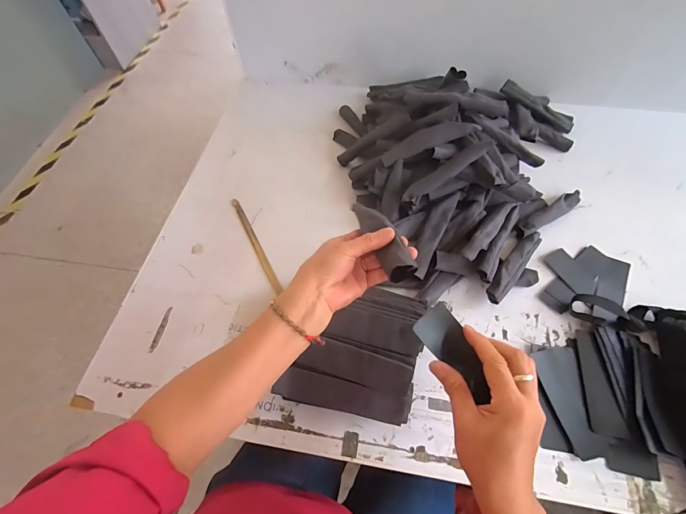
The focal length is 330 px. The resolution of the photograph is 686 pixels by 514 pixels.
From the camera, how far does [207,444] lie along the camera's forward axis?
1.093 feet

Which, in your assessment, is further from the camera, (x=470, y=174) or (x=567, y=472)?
(x=470, y=174)

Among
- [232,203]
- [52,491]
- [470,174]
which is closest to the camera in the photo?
[52,491]

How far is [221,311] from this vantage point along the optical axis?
1.929ft

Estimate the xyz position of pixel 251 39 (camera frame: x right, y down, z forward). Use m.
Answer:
(-0.233, -0.552, 0.844)

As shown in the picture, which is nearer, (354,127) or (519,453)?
(519,453)

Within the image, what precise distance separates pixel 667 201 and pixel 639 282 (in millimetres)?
231

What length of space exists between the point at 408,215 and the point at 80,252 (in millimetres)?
1824

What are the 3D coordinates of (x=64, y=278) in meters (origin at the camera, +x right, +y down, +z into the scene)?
(-1.376, 0.108, 1.642)

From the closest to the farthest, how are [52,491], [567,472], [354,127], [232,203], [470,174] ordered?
[52,491] → [567,472] → [470,174] → [232,203] → [354,127]

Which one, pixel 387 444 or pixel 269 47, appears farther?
pixel 269 47

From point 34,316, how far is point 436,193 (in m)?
1.90

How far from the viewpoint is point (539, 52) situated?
80.9 centimetres

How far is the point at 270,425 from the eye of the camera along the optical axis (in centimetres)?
49.7

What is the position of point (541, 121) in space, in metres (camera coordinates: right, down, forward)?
(0.479, -0.326, 0.801)

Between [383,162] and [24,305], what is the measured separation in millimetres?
1893

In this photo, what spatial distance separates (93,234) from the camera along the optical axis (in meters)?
1.75

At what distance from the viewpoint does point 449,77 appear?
643mm

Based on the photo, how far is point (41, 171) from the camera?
196.7cm

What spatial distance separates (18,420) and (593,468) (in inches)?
75.76

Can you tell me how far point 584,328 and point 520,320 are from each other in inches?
3.97

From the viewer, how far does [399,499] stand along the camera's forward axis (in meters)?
0.49

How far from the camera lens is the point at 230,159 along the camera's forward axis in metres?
0.79
